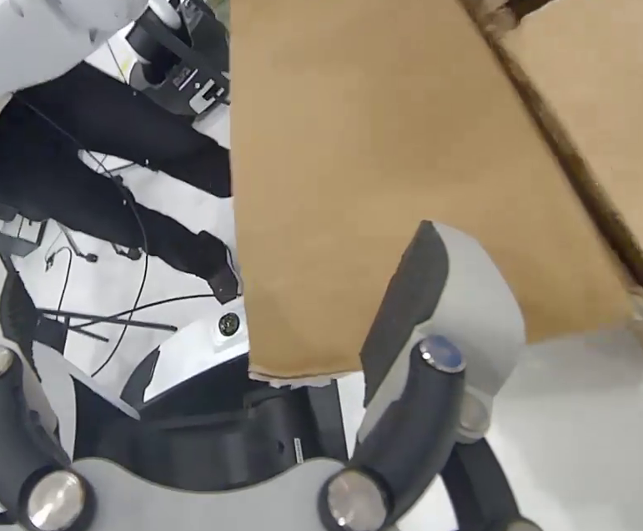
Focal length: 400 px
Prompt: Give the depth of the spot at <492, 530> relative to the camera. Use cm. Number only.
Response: 8.1

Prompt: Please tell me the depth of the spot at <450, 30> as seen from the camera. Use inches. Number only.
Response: 6.9

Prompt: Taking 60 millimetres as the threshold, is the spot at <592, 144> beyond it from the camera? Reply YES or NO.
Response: YES

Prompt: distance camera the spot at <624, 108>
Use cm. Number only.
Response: 13.8

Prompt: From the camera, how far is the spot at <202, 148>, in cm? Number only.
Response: 98.0

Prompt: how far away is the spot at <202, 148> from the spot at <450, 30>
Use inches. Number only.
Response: 35.5

